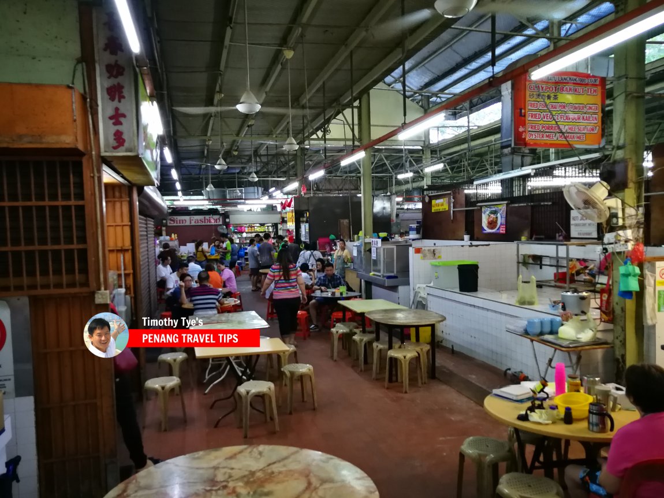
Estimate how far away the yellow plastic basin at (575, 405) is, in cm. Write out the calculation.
Edge pixels: (553, 399), (593, 399)
Actual size ≈ 26.7 cm
Size in the image = 593 − 553 = 40 px
Focal length ≈ 450 px
Distance from the camera = focal length × actual size ÷ size in the image = 450 × 26.7 ÷ 40 = 300.4 cm
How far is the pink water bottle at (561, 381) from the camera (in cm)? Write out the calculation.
Edge pixels: (560, 362), (560, 394)
Actual size ≈ 23.9 cm
Size in the image = 394 − 362 = 32 px
Distance from the camera = focal length × actual size ÷ size in the image = 450 × 23.9 ÷ 32 = 336.1 cm
